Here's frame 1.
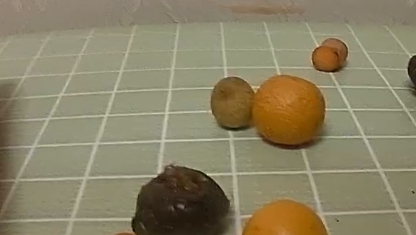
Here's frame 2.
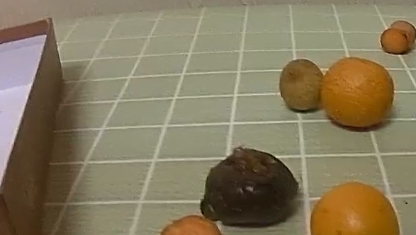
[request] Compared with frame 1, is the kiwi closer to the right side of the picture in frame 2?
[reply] yes
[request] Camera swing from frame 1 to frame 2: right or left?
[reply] left
